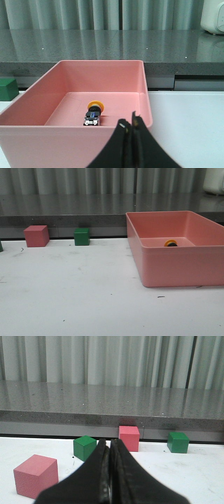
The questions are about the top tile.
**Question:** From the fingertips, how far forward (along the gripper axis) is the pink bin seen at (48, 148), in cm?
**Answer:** about 14.3 cm

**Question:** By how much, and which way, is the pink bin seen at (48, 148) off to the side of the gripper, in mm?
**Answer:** left 121 mm

